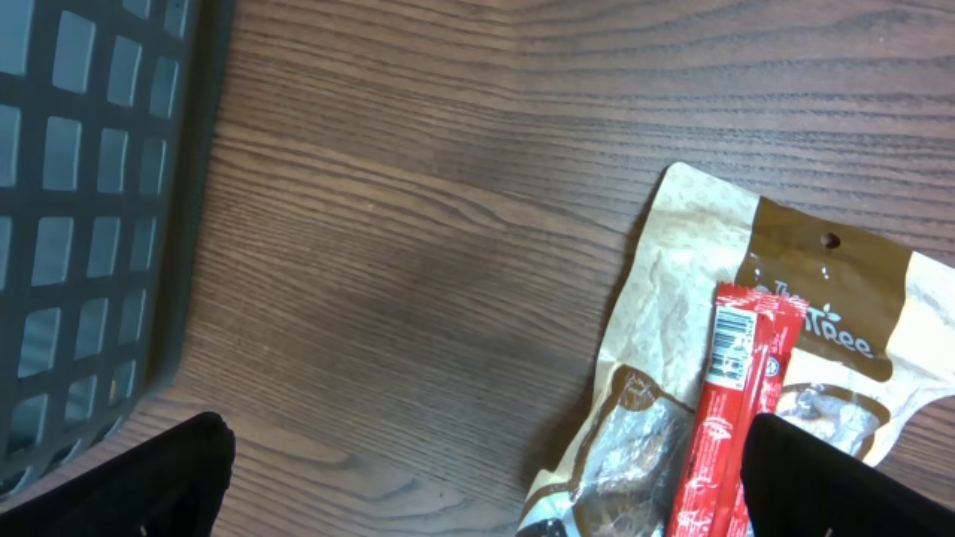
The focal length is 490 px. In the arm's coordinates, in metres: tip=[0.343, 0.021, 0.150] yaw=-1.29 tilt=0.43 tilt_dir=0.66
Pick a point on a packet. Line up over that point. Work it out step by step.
Packet: pixel (870, 372)
Spot straight below the gripper: (527, 318)
Gap right in the picture ≈ 0.147 m
Gap up in the picture ≈ -0.013 m
Picture right, in the arm's axes = (cos(yaw), sin(yaw)) = (cos(-1.29), sin(-1.29)) = (0.277, -0.961)
Picture up, in the arm's axes = (-sin(yaw), cos(yaw)) = (0.961, 0.277)
Move = gap right · picture right + gap up · picture up = 0.147 · (0.277, -0.961) + (-0.013) · (0.961, 0.277) = (0.028, -0.145) m
Goal = tip + move = (0.343, 0.021) + (0.028, -0.145) = (0.371, -0.124) m
Distance to move = √(0.028² + (-0.145)²) = 0.148 m
Lined up already (within 0.02 m)? 0.148 ≥ 0.02, so no
